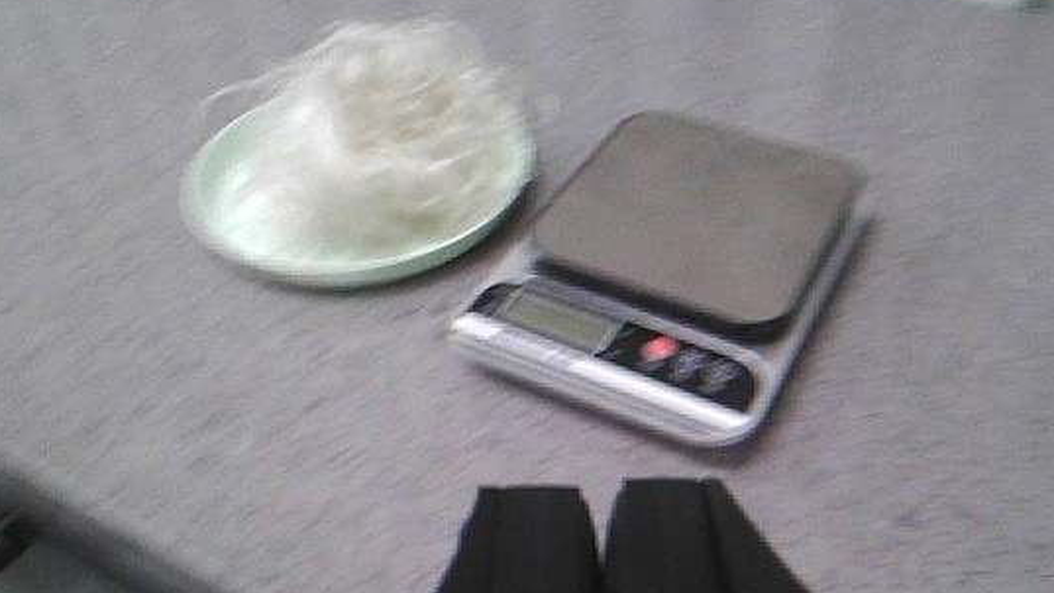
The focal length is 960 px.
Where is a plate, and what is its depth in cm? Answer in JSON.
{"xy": [224, 160], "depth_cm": 55.1}
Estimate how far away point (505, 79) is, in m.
0.651
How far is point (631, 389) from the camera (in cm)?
41.0
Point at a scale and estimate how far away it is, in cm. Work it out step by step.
Position in the image: (670, 281)
Edges: (551, 204), (805, 337)
Apparent size = √((805 - 551)² + (337 - 204)²) = 287 px
Real size ≈ 14.0 cm
Distance = focal length × real size / apparent size = 960 × 14.0 / 287 = 46.8 cm
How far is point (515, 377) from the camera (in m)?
0.433
